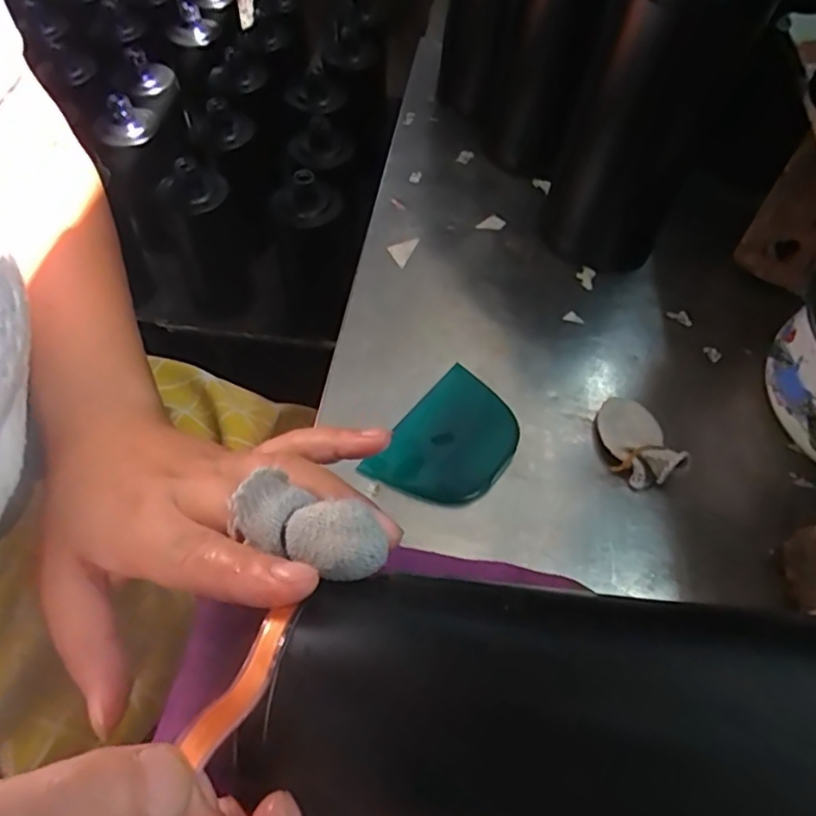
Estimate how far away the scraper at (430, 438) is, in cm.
32.3
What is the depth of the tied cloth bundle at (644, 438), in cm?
32.0
